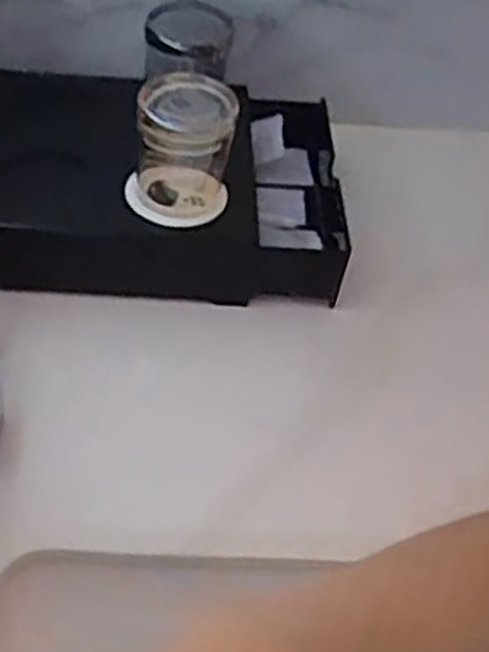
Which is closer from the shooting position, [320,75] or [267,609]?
[267,609]

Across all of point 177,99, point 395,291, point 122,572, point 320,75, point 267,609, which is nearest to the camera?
point 267,609

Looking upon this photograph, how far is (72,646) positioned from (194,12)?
533mm

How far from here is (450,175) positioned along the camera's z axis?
3.424ft

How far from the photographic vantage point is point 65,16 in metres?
0.869

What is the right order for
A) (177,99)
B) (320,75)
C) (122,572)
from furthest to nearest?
(320,75) > (177,99) > (122,572)

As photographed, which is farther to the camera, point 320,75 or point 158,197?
point 320,75

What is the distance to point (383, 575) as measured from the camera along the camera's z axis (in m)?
0.347

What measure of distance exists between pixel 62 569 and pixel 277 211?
394 mm

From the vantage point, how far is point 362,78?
989mm

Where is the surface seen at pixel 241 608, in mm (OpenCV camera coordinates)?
(-1, 116, 351)

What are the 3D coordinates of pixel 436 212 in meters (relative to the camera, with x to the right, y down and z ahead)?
(0.227, -0.134, 1.088)

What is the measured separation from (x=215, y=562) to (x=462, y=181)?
613 mm

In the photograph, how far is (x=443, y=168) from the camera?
1.038 metres

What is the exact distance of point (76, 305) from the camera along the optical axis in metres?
0.740

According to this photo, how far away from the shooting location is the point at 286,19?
0.899m

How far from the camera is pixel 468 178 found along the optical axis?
1.044 m

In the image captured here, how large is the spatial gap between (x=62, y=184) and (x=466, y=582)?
0.504 meters

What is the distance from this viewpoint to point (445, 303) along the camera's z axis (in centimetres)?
80.2

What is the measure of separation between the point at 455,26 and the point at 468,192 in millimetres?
190

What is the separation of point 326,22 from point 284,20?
0.041 m

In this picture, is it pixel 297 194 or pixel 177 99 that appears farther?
pixel 297 194

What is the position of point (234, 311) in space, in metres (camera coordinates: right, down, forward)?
(-0.010, -0.012, 0.767)
